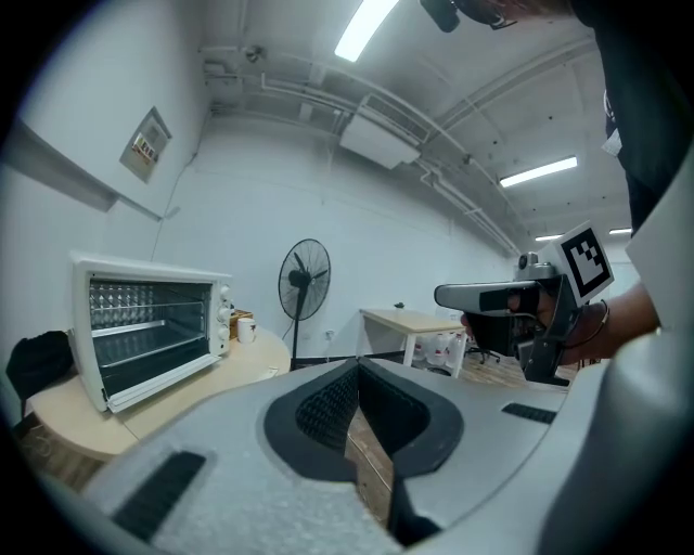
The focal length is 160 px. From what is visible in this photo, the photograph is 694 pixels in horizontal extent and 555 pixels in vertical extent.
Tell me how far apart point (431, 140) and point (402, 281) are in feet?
7.456

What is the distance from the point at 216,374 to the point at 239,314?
408 millimetres

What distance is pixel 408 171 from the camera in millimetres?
2518

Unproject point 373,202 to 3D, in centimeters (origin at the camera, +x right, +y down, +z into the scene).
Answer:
(30.0, -109.8, 224.3)

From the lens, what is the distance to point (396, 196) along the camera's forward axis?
2.411m

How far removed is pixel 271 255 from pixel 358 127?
6.031 feet

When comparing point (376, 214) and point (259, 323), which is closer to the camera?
point (259, 323)

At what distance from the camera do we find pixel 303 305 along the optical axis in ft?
5.151

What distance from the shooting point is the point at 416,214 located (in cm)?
258.5

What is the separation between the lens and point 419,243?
259.9cm

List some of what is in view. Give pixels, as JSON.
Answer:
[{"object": "oven", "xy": [146, 325]}]

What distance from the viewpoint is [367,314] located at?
6.749ft

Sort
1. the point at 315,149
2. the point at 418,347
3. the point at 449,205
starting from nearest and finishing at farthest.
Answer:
the point at 315,149 < the point at 418,347 < the point at 449,205

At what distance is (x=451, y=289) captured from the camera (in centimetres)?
16.2

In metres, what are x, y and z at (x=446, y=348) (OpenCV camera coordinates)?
(1.423, 1.081, 2.198)

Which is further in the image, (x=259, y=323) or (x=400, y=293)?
(x=400, y=293)

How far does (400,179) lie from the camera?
96.44 inches

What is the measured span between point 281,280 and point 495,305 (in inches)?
51.51
